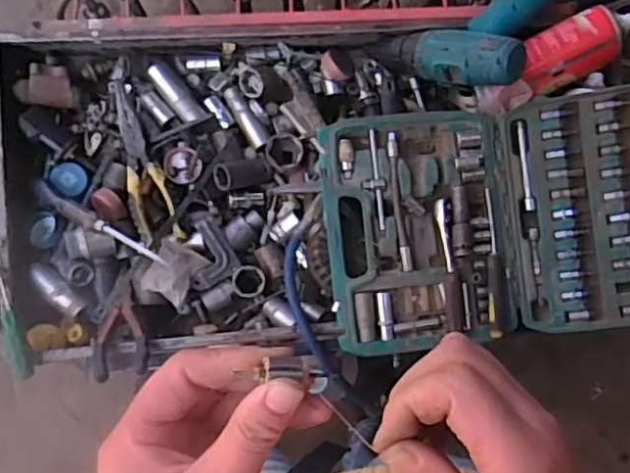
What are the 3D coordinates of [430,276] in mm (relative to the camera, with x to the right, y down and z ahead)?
(125, 43, 668)

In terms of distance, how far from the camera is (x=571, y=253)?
0.64 meters

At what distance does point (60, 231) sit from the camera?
731 mm

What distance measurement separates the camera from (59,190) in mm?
741

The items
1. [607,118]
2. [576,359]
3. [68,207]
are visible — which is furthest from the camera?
[576,359]

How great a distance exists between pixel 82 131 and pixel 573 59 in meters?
0.54

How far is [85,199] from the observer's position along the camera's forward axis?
29.29 inches

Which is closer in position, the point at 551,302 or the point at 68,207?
the point at 551,302

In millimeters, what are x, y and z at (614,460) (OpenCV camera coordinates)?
(681, 511, 1335)

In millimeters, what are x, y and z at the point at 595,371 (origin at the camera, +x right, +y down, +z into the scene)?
(636, 306, 1351)

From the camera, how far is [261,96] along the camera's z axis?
0.74 m

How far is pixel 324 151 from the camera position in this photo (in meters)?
0.69

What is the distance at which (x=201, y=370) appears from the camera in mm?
277

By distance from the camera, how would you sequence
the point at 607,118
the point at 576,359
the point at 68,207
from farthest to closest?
the point at 576,359, the point at 68,207, the point at 607,118

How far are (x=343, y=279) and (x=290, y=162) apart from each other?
0.541 ft

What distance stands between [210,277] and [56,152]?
21.5 centimetres

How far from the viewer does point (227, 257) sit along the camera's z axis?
28.60 inches

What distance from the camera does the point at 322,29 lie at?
717 millimetres

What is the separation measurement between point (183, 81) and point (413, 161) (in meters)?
0.28

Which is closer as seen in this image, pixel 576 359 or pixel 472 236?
pixel 472 236

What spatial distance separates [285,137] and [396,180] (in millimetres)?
141

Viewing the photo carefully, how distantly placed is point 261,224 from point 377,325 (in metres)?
0.18

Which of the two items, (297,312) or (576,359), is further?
(576,359)
